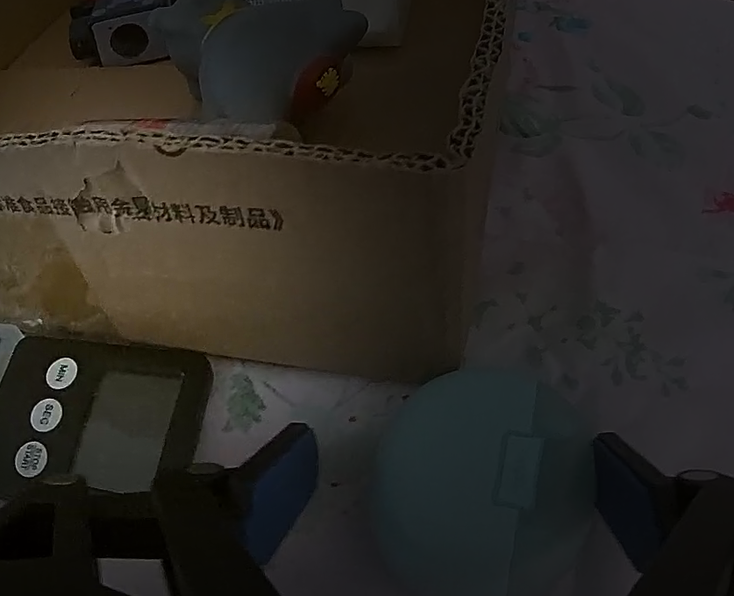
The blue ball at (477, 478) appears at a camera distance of 12.6 centimeters.
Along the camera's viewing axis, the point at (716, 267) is 19.1 centimeters out.
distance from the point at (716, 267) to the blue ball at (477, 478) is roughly 12.1 centimeters
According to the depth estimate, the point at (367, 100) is 23.2 centimeters from the camera.
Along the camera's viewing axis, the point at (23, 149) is 12.6 centimeters out.
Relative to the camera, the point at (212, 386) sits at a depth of 18.0 centimeters.
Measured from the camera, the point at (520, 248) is 20.2 centimeters away.
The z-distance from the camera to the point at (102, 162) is 12.5 centimeters.
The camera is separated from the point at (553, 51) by 27.5 centimeters.
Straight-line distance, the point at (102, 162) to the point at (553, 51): 22.1 centimeters.
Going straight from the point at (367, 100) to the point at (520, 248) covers 8.1 centimeters.
